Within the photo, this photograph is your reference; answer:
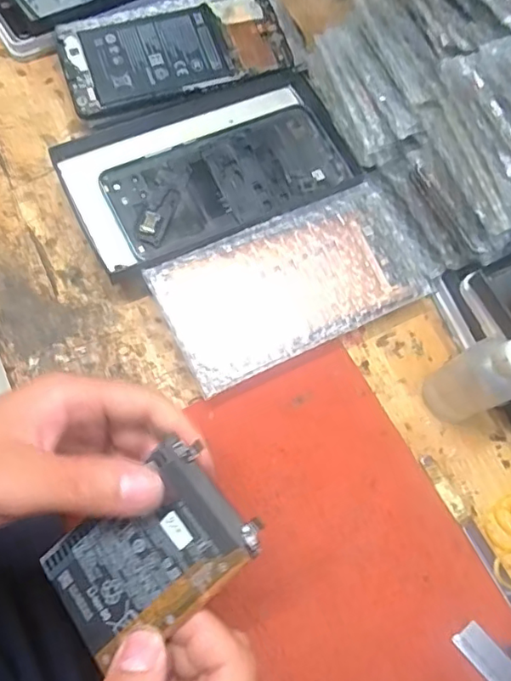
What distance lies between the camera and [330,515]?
0.336m

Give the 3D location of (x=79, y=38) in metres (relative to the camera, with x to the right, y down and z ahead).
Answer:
(-0.129, -0.218, 0.412)

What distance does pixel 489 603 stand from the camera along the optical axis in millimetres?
333

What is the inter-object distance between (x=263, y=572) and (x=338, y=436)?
95 mm

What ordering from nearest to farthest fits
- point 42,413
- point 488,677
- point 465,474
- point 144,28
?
point 42,413 → point 488,677 → point 465,474 → point 144,28

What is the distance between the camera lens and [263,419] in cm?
35.3

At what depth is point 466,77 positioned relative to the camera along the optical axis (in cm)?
31.7

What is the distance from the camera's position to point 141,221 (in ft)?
1.218

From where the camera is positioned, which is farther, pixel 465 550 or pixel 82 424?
pixel 465 550

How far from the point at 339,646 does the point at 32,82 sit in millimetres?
441

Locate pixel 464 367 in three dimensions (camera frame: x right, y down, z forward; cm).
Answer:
(12.0, 1.6, 33.8)

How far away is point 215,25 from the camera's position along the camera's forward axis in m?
0.424

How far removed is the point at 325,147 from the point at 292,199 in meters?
0.051

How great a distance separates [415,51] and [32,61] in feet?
0.915

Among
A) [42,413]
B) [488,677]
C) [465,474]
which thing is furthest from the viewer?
[465,474]

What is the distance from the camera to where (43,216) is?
0.386 m

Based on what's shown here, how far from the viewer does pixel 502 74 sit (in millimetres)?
296

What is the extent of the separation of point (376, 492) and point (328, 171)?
221 mm

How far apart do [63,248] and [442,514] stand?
29.9 centimetres

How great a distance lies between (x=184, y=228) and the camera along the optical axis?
37.9 cm

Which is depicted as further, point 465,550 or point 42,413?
point 465,550

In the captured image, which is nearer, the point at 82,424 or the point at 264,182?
the point at 82,424

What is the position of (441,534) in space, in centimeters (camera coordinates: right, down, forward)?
(11.1, 11.7, 34.4)
